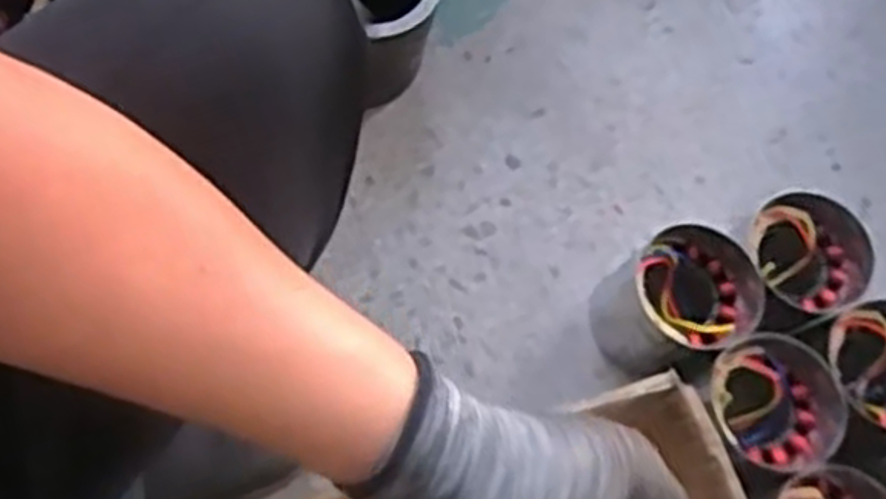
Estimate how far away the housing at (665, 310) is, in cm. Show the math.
Edge pixels: (605, 360), (747, 251)
Physical size ≈ 14.2 cm
Apparent size = √((747 - 605)² + (360 - 251)²) = 179 px
Focal length ≈ 1040 px
Distance = focal length · physical size / apparent size = 1040 · 14.2 / 179 = 82.5 cm
